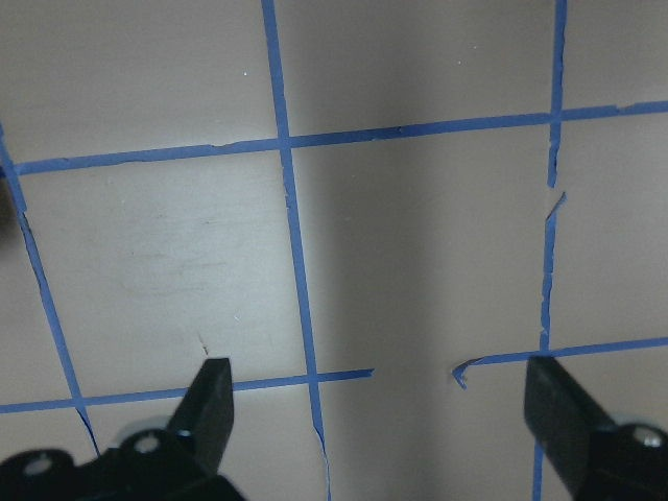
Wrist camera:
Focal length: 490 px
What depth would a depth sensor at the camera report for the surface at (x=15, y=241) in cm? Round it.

around 43 cm

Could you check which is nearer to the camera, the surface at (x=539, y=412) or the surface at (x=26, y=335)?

the surface at (x=539, y=412)

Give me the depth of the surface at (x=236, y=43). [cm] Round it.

around 39 cm

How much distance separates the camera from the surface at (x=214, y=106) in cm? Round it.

around 41 cm

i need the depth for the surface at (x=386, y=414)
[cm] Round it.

around 51 cm

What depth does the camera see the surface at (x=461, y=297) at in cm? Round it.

around 47 cm

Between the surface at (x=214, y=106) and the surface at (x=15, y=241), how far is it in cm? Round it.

around 22 cm

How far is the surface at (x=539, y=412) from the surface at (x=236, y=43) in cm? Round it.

around 36 cm

